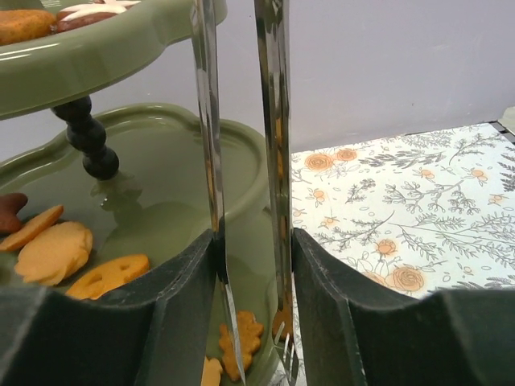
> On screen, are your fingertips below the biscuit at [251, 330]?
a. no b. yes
a
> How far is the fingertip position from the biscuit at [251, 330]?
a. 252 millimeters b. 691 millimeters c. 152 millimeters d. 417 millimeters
c
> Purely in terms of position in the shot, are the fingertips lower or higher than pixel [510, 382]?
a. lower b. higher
b
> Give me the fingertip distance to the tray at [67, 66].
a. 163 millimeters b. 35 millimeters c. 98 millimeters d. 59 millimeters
c
